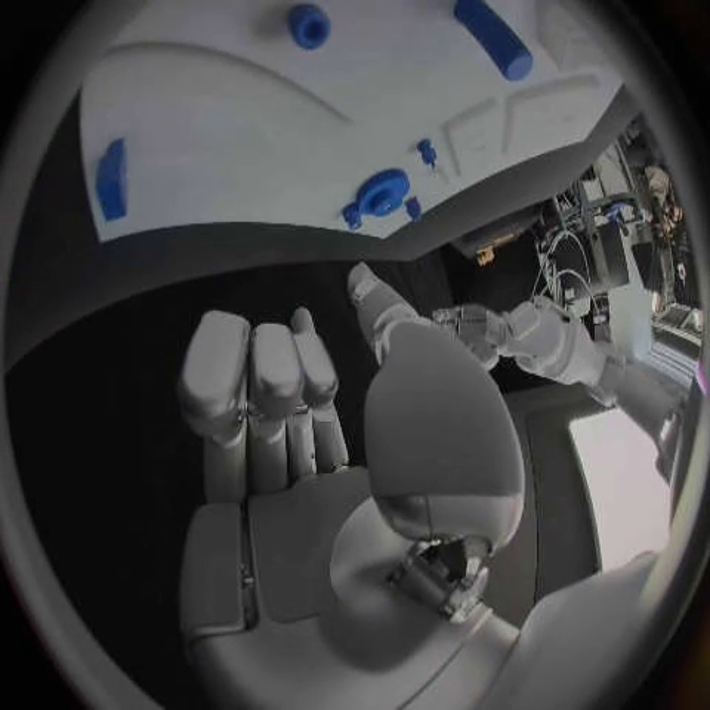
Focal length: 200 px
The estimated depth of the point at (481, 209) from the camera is 372 millimetres.
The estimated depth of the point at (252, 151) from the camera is 92 millimetres.
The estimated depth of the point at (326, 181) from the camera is 151 millimetres.
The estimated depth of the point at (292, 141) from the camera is 98 millimetres.
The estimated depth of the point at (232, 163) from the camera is 92 millimetres.
